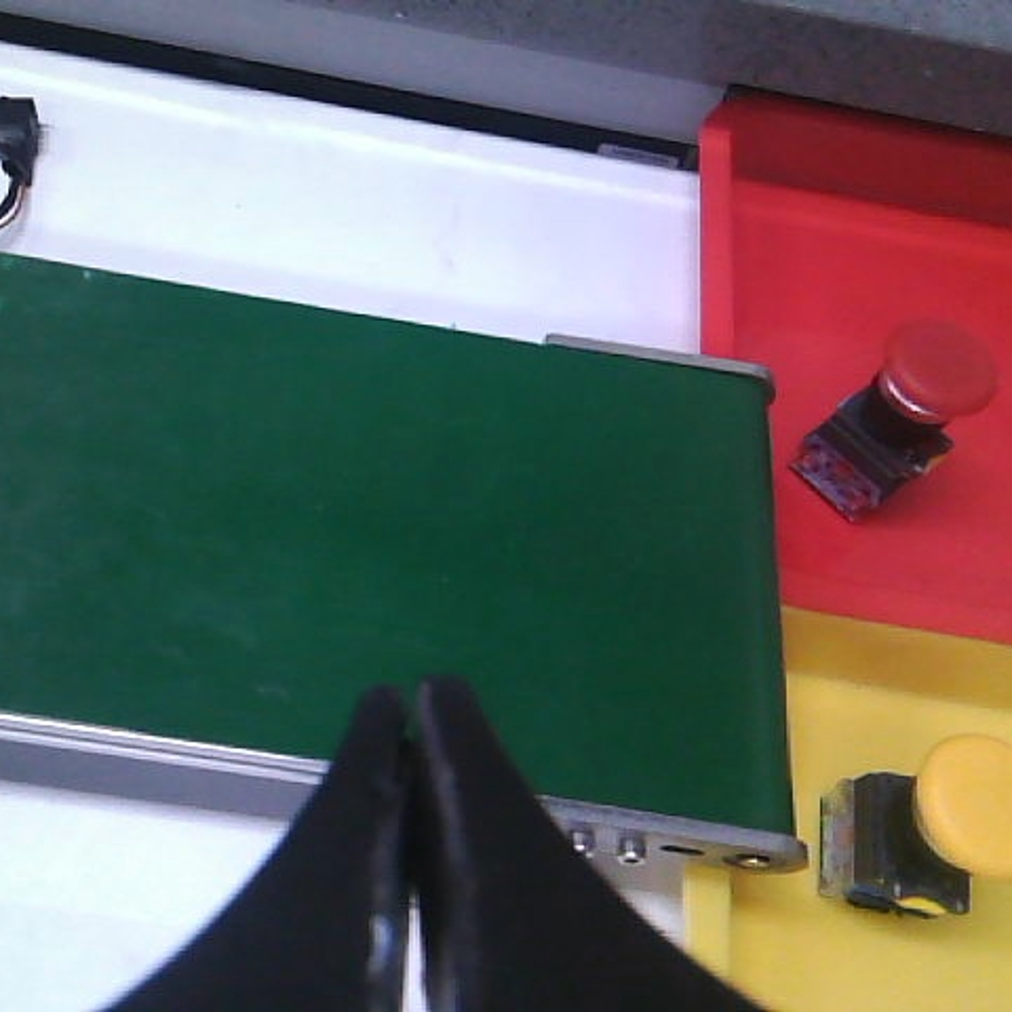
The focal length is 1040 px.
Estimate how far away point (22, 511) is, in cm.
29.5
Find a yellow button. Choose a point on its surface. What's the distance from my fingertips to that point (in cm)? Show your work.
Where the fingertips would meet: pixel (435, 766), depth ≈ 11.7 cm
Yellow button: pixel (989, 816), depth ≈ 27.3 cm
Ahead = object depth − fingertip depth = 27.3 − 11.7 = 15.6 cm
Right of the fingertips ≈ 14.8 cm
Down from the fingertips ≈ 5.6 cm
Distance = √(ahead² + right² + down²) = √(15.6² + 14.8² + 5.6²) = 22.2 cm
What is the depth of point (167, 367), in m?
0.324
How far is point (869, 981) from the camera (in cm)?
32.3
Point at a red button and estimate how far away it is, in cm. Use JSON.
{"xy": [937, 378], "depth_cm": 34.7}
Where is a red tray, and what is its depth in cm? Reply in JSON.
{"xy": [852, 226], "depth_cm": 48.6}
